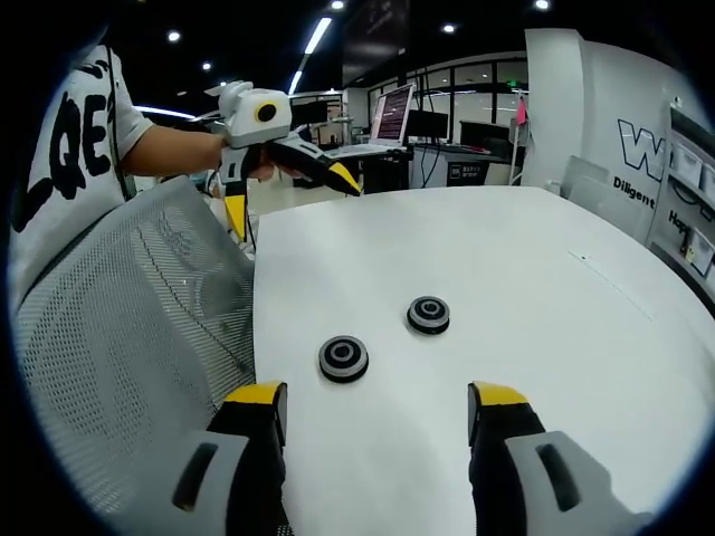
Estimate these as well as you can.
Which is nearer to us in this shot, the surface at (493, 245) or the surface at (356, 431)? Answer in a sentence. In this photo, of the surface at (493, 245) and the surface at (356, 431), the one closer to the camera is the surface at (356, 431).
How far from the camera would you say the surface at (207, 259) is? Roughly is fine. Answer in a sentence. The range from the camera to the surface at (207, 259) is 252 mm.
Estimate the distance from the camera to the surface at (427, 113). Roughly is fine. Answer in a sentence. The image puts the surface at (427, 113) at a depth of 2141 mm.
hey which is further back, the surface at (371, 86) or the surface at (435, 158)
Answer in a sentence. Between the surface at (435, 158) and the surface at (371, 86), the one that lies farther from the camera is the surface at (371, 86).
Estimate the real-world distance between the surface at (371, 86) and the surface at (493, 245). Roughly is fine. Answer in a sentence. The Euclidean distance from the surface at (371, 86) to the surface at (493, 245) measures 5902 mm.
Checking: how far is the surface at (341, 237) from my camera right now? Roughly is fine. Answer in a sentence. The depth of the surface at (341, 237) is 412 mm.
